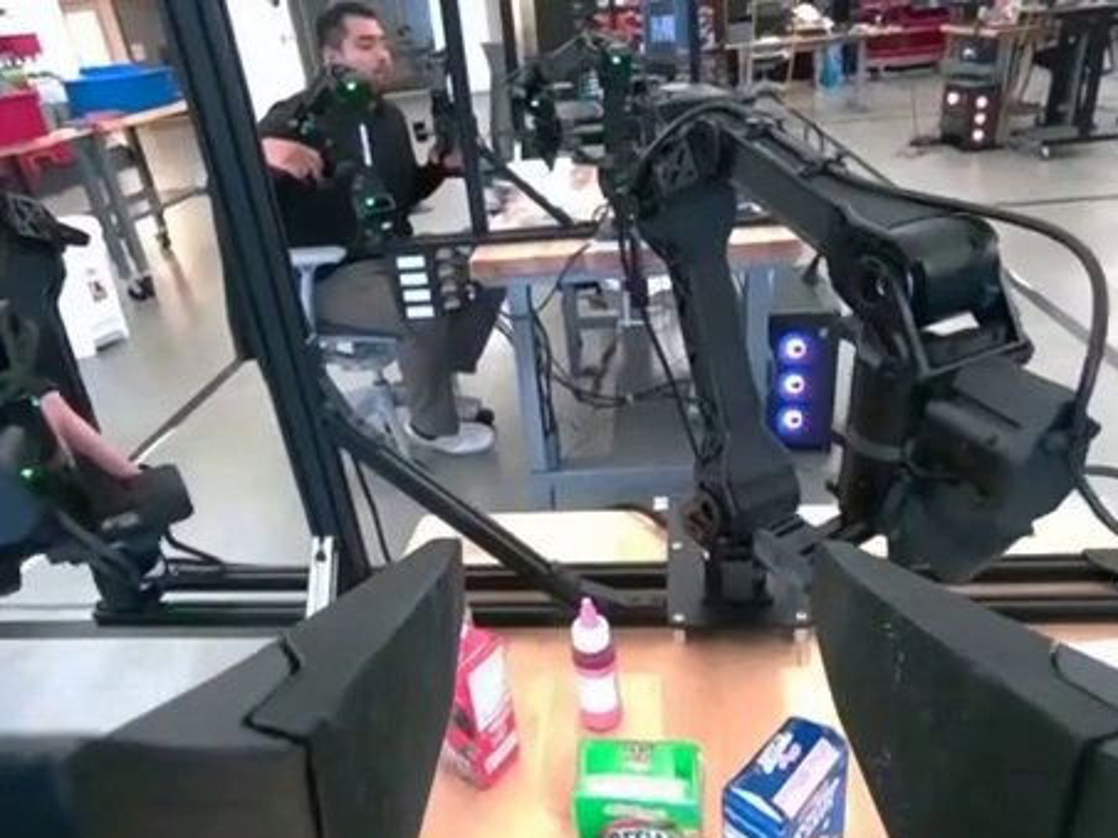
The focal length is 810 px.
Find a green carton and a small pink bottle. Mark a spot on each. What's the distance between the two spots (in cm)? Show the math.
Green carton: pixel (636, 782), depth ~ 45.2 cm
Small pink bottle: pixel (592, 631), depth ~ 60.3 cm
Difference in the image plane ~ 5.4 cm
Depth difference = 60.3 - 45.2 = 15.1 cm
Straight-line distance = sqrt(difference in the image plane**2 + depth difference**2) = sqrt(5.4**2 + 15.1**2) = 16.0 cm
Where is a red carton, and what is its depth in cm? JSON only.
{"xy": [483, 730], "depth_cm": 57.7}
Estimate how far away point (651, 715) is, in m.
0.652
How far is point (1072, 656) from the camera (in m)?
0.072
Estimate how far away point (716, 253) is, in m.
0.634
